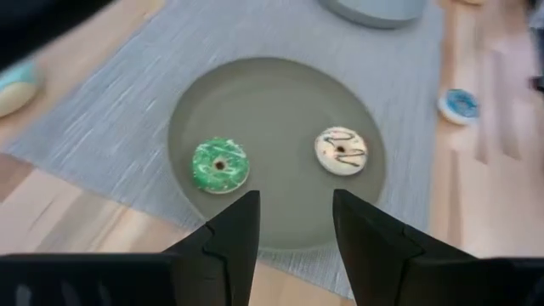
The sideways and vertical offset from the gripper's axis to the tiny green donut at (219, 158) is 56 millimeters left and 25 millimeters down.
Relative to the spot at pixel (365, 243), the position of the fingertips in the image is higher.
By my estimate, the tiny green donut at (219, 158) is 231 millimeters from the camera.
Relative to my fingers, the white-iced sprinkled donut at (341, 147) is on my right.
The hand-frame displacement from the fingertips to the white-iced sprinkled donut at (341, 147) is 53 millimeters right, 26 millimeters down and 151 millimeters forward.
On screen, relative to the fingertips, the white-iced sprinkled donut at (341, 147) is higher.
